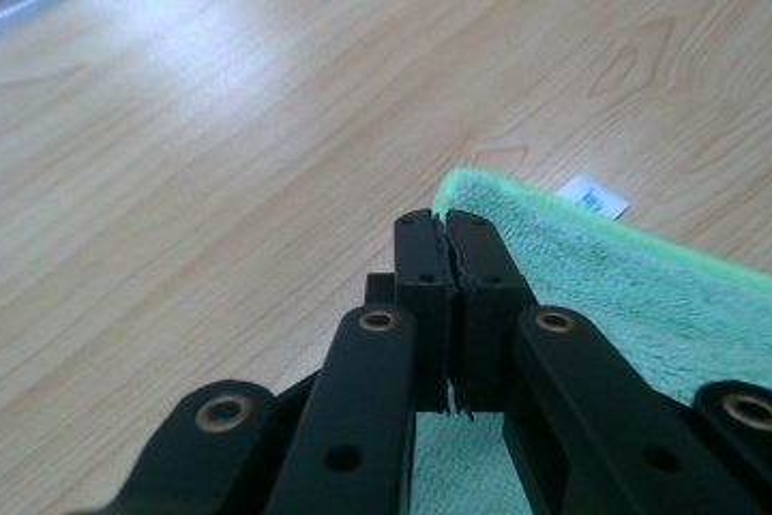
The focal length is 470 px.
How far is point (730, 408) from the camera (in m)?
0.06
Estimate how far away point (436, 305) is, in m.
0.09
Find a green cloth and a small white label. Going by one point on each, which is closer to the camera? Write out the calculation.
Green cloth: pixel (704, 320), depth ≈ 14.0 cm
Small white label: pixel (584, 192), depth ≈ 17.0 cm
Compare the depths: 14.0 < 17.0
Closer: green cloth
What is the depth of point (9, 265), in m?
0.17
